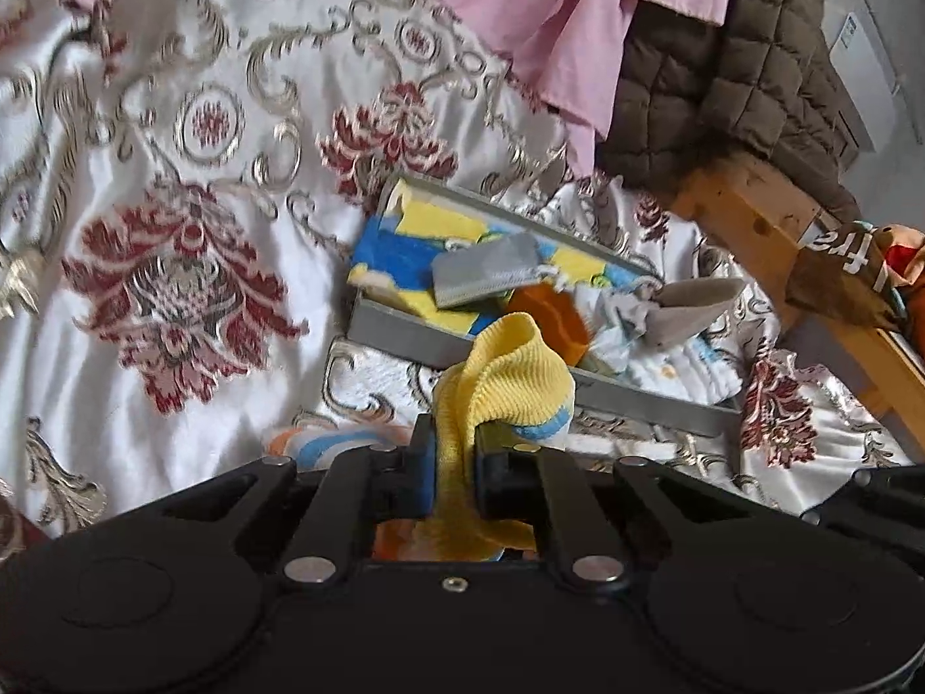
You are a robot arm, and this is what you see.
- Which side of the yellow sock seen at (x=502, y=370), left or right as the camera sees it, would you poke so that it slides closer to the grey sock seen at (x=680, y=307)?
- Left.
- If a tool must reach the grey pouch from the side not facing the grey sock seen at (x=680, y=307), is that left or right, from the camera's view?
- Left.
